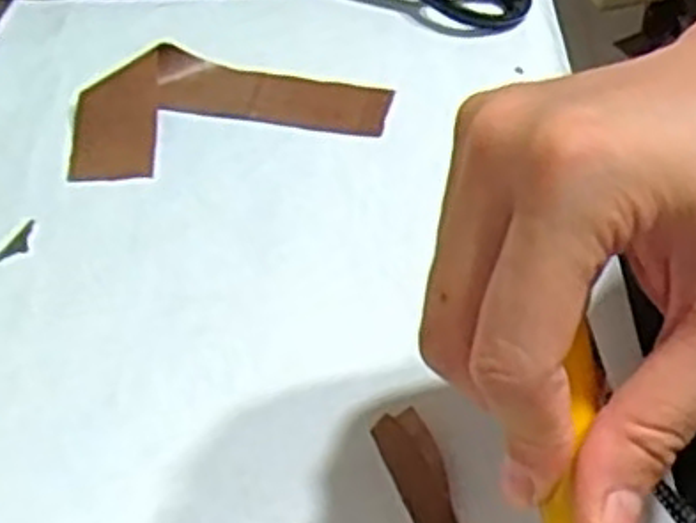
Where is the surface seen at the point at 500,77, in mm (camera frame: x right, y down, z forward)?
(69, -83, 446)

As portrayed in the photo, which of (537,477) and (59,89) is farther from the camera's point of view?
(59,89)

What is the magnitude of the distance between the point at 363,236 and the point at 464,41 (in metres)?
0.135

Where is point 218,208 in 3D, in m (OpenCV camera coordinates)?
(-0.048, -0.020, 0.384)

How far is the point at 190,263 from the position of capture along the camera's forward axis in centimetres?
36.4

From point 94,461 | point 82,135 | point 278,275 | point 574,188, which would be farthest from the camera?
point 82,135

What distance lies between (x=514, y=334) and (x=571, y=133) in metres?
0.042

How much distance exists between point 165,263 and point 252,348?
0.052 meters

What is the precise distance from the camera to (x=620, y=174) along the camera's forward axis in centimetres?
19.2

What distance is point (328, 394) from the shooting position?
1.043 ft

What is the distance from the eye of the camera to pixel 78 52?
17.91 inches

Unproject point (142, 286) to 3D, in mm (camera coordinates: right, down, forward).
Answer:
(-69, 8, 356)

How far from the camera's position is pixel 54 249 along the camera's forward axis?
1.208ft

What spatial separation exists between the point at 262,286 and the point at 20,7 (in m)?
0.206

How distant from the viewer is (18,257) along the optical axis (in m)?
0.364

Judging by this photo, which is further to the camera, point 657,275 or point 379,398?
point 379,398

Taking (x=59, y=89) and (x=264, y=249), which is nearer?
(x=264, y=249)

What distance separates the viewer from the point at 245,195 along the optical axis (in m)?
0.388

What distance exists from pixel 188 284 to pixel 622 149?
19.7 cm

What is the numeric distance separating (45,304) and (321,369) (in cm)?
9.6

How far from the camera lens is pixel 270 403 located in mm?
317

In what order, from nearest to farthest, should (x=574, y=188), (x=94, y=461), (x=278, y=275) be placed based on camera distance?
(x=574, y=188) → (x=94, y=461) → (x=278, y=275)

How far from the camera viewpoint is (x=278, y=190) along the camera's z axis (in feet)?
1.275
